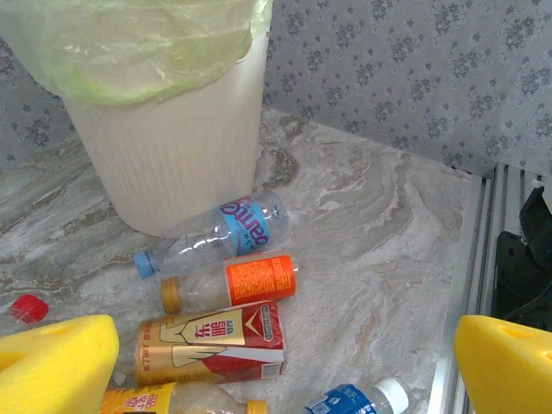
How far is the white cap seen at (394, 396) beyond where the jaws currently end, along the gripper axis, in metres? 0.133 m
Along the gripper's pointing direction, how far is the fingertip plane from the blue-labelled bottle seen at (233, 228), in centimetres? 29.5 cm
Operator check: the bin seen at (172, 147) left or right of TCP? left
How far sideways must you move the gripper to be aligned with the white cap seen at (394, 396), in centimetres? right by 10.1 cm
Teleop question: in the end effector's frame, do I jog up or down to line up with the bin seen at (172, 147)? down
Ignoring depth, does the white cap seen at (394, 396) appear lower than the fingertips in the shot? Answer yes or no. yes
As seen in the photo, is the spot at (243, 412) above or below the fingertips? below
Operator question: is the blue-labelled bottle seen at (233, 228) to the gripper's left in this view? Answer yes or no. yes
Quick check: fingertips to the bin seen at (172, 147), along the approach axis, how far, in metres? 0.283 m
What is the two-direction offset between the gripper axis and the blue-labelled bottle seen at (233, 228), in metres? left by 0.062 m, down by 0.130 m
